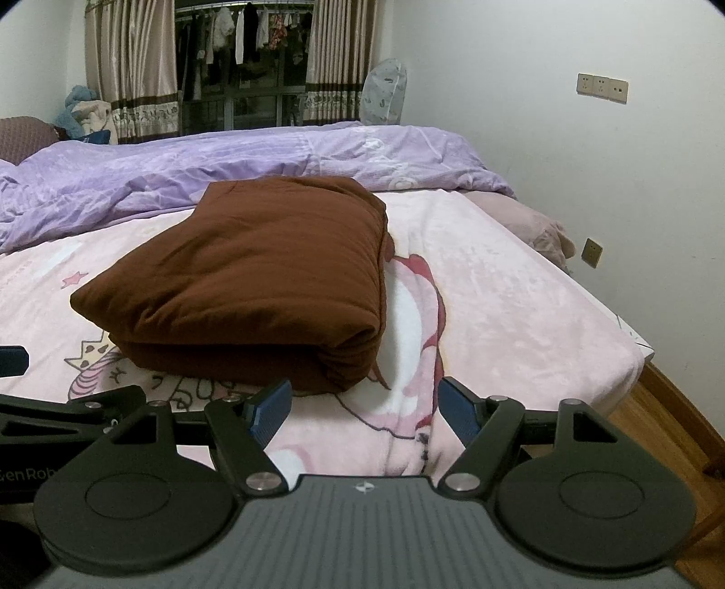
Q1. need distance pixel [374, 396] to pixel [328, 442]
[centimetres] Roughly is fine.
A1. 6 cm

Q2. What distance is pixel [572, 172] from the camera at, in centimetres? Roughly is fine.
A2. 112 cm

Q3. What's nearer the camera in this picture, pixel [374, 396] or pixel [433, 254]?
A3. pixel [374, 396]

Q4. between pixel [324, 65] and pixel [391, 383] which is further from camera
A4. pixel [324, 65]

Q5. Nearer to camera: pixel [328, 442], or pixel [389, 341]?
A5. pixel [328, 442]

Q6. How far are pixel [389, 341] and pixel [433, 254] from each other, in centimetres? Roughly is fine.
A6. 23 cm

